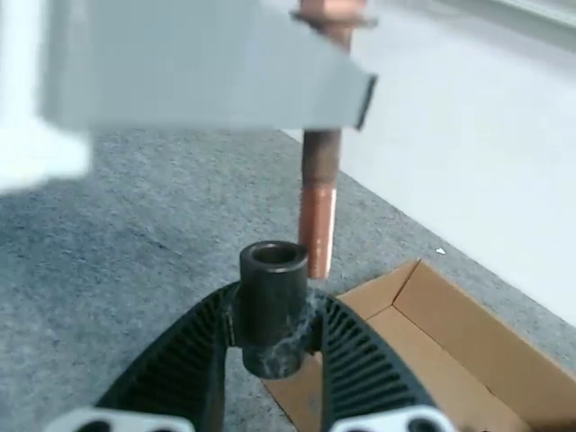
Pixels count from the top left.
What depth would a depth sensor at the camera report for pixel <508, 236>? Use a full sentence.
Pixel <508, 236> has a depth from the camera of 43.8 cm.

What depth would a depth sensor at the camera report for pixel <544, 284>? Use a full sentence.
Pixel <544, 284> has a depth from the camera of 42.5 cm.

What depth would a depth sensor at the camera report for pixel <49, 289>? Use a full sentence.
Pixel <49, 289> has a depth from the camera of 25.5 cm.

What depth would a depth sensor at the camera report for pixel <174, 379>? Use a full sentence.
Pixel <174, 379> has a depth from the camera of 8.5 cm.

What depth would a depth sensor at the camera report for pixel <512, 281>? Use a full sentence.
Pixel <512, 281> has a depth from the camera of 44.5 cm.

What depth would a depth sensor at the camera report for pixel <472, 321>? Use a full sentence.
Pixel <472, 321> has a depth from the camera of 29.9 cm.

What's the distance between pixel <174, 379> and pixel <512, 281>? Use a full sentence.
The vector from pixel <174, 379> to pixel <512, 281> has a length of 44.6 cm.

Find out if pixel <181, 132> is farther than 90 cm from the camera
No

